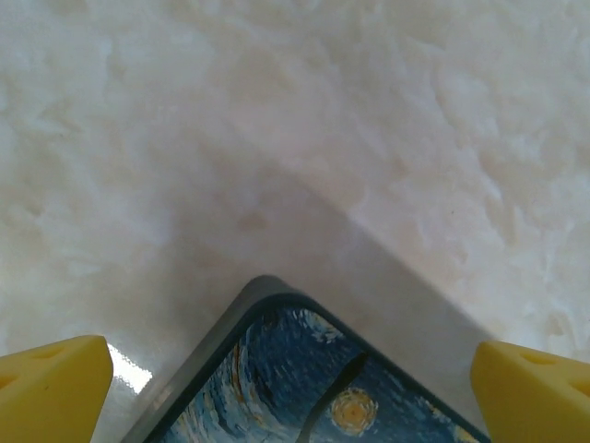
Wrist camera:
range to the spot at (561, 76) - 20.0cm.
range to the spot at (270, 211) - 17.4cm.
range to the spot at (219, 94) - 17.3cm.
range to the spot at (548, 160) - 19.7cm.
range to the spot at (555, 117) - 19.9cm.
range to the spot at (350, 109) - 18.2cm.
